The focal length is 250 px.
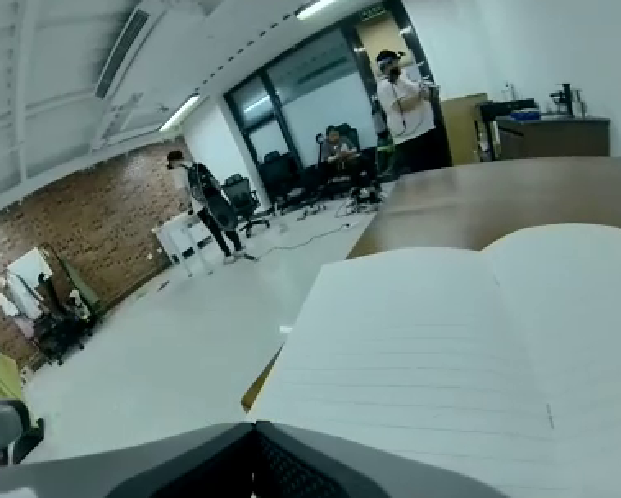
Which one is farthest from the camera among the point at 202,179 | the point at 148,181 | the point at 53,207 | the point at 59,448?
the point at 148,181

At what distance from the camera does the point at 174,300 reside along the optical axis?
2.655 m

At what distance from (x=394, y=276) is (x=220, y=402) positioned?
4.165 ft

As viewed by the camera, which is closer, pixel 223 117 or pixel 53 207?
pixel 53 207

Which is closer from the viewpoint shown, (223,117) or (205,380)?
(205,380)

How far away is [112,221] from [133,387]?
3.693 m

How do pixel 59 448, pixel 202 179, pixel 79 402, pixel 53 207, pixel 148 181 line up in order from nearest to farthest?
1. pixel 59 448
2. pixel 79 402
3. pixel 202 179
4. pixel 53 207
5. pixel 148 181

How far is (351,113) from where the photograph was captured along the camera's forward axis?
12.737 feet

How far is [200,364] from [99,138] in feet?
13.291

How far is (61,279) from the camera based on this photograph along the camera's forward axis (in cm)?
271.5

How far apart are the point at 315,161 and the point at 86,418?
4.745 metres

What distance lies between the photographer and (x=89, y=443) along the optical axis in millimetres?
895

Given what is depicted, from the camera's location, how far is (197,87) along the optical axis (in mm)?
4022

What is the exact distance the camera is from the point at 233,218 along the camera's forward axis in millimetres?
2704

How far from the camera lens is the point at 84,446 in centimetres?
86.7

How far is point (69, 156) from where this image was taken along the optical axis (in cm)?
319.9

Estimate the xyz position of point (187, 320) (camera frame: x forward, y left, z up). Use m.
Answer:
(2.071, 1.154, -0.648)

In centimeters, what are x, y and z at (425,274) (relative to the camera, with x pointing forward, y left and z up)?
(22.6, -10.6, -2.0)

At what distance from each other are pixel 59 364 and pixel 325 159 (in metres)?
5.100

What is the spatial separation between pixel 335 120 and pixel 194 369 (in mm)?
4095

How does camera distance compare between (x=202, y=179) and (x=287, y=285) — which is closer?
(x=287, y=285)

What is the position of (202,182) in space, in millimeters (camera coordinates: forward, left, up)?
(2513, 1119, 748)

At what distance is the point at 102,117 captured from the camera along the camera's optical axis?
275.6 centimetres
